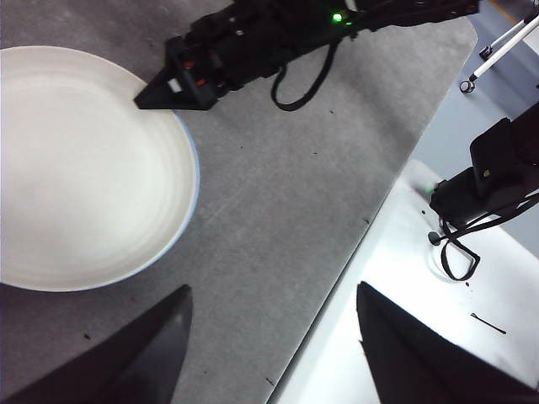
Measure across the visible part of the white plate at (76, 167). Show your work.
True size ≈ 18.7 cm
Edge pixels: (99, 57), (99, 287)
Size in the image = 287 − 57 = 230 px
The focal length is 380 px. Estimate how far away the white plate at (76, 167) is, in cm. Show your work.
Depth = focal length × true size ÷ size in the image = 380 × 18.7 ÷ 230 = 30.9 cm
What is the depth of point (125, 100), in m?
0.336
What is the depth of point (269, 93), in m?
0.488
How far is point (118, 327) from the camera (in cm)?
31.0
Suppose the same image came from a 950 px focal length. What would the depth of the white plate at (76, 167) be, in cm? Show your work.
Depth = focal length × true size ÷ size in the image = 950 × 18.7 ÷ 230 = 77.2 cm
